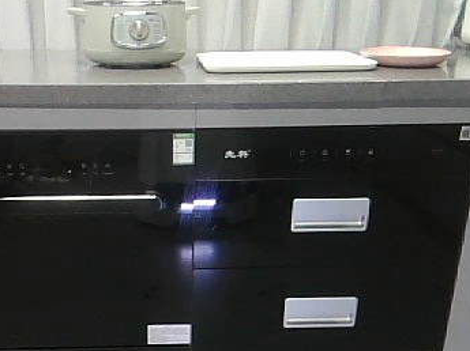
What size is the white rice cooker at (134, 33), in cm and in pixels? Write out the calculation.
Physical size ≈ 23.1 cm
Opposite edges: (82, 33), (185, 33)
Apparent size = 185 - 82 = 103 px
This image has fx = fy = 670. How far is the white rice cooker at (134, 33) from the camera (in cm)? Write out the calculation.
Distance = focal length · physical size / apparent size = 670 · 23.1 / 103 = 150.3 cm
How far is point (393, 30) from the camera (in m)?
1.901
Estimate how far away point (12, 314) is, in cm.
150.5
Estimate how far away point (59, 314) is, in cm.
151.0
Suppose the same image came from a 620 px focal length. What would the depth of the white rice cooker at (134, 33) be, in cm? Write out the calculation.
Distance = focal length · physical size / apparent size = 620 · 23.1 / 103 = 139.0 cm
